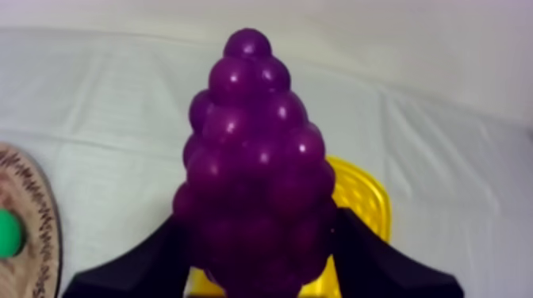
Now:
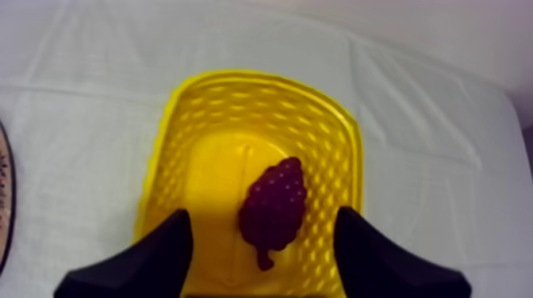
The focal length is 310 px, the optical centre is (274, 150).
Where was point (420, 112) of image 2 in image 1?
[443, 161]
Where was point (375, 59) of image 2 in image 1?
[402, 109]
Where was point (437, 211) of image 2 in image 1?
[455, 256]
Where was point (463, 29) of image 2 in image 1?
[486, 76]
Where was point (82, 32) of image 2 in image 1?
[118, 84]
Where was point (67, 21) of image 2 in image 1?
[103, 71]
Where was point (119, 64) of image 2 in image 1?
[158, 121]
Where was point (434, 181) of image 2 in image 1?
[453, 228]
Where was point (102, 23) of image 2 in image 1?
[138, 75]
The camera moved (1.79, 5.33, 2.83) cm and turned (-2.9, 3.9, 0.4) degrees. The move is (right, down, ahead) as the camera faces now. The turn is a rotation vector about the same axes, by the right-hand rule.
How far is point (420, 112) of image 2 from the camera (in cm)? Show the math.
Same point in image 1: (443, 161)
Lens distortion: too large to triangulate
Estimated depth: about 45.0 cm
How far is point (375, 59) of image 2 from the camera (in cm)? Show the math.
Same point in image 1: (402, 109)
Lens distortion: too large to triangulate
Estimated depth: about 46.4 cm
